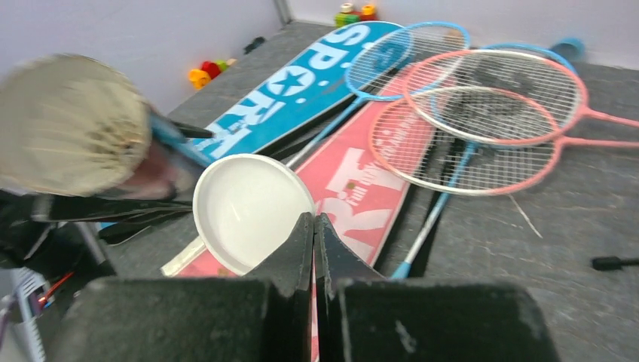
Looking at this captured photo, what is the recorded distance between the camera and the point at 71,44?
0.654 metres

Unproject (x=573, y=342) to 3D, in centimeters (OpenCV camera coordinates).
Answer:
(22.9, 14.3, 29.0)

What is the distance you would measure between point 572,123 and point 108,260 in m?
0.685

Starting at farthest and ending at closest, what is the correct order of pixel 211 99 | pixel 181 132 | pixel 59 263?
pixel 211 99 → pixel 59 263 → pixel 181 132

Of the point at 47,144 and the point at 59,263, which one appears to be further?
the point at 59,263

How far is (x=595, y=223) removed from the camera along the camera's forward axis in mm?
348

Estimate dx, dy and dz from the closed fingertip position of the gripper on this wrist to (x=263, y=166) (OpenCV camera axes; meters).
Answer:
(-0.024, -0.024, 0.001)

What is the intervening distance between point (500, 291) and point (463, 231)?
0.385 m

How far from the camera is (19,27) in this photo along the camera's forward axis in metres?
0.596

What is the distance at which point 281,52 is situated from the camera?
808mm

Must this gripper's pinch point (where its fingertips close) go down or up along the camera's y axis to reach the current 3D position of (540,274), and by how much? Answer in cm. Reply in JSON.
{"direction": "down", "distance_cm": 7.8}

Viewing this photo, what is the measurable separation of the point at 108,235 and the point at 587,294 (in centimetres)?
64.2

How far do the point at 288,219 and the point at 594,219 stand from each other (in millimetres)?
373

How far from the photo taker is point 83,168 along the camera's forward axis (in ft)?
0.520

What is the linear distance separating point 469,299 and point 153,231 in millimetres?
570

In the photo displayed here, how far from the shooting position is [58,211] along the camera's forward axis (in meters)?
0.241

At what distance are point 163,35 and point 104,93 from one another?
731mm

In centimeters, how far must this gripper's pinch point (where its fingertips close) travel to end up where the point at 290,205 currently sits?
1.3

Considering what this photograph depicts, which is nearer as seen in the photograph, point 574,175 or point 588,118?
point 574,175

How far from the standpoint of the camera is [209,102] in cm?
74.6

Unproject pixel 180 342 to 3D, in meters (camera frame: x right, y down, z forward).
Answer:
(-0.013, 0.015, 0.030)

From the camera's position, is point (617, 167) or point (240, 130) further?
point (240, 130)

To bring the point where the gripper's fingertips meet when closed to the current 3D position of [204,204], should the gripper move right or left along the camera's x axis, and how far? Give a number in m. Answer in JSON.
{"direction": "left", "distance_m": 0.054}

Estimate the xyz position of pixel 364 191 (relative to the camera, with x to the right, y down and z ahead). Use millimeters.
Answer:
(63, 12, 445)

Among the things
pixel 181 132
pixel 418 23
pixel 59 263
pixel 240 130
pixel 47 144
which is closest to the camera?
pixel 47 144

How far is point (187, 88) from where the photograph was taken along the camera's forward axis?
861 millimetres

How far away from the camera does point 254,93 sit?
68.9 centimetres
